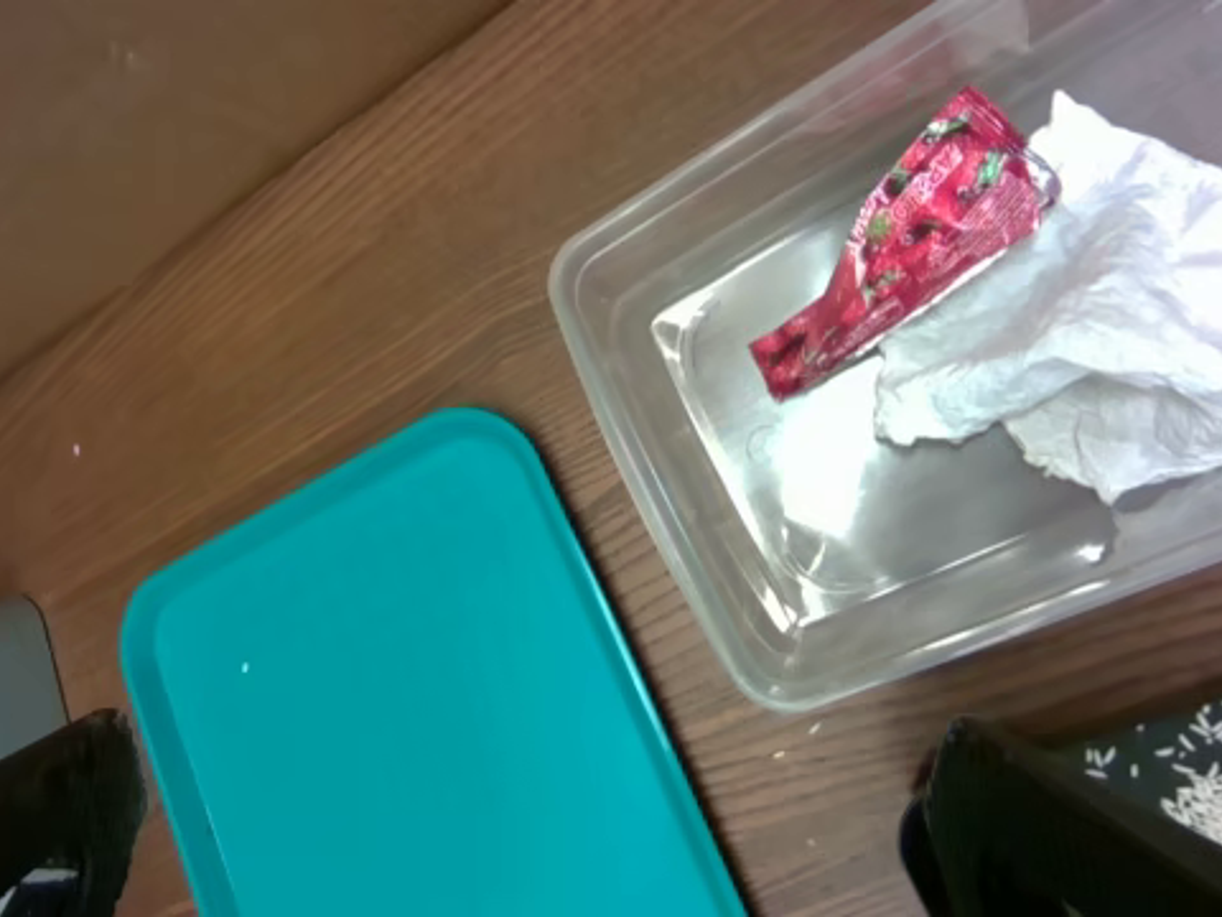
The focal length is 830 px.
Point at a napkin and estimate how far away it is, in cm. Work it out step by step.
Location: (1146, 340)
Edges: (1069, 479), (1205, 163)
Span in the image = √((1205 - 1069)² + (479 - 163)²) = 344 px
Real span ≈ 12.1 cm
Distance from the camera = focal length × real span / span in the image = 830 × 12.1 / 344 = 29.2 cm
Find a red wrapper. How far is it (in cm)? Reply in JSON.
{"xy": [955, 205], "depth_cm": 31.6}
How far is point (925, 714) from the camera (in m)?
0.35
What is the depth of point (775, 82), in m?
0.38
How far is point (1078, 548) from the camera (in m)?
0.32
